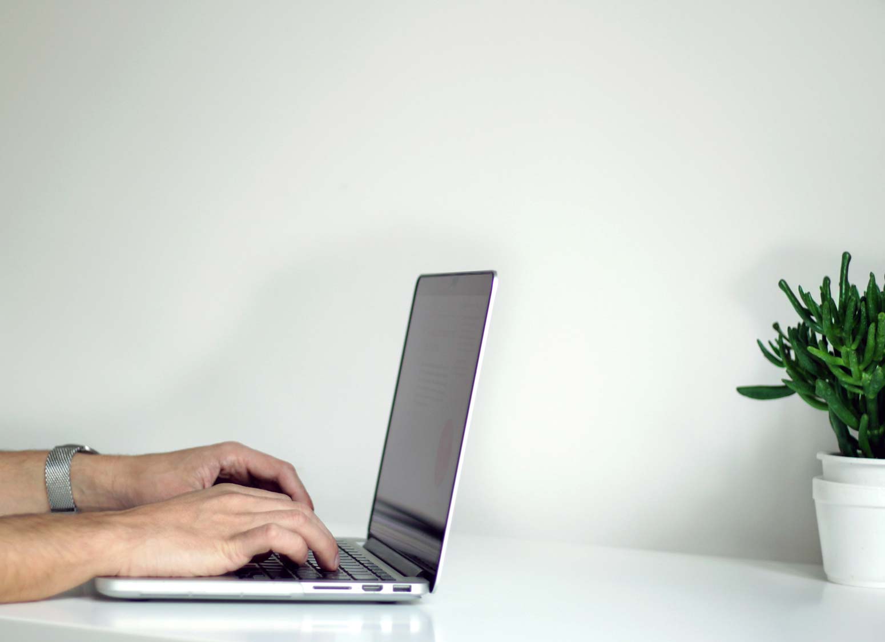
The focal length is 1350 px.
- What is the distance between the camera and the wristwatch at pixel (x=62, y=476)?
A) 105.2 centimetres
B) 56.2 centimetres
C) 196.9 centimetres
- A)
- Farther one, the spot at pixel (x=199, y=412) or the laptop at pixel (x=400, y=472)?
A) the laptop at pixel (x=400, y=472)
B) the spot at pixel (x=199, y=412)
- B)
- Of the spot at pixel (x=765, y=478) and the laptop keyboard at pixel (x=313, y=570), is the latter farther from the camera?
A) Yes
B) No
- B)
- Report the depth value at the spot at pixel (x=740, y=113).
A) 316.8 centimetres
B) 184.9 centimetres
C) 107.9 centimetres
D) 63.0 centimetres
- C)
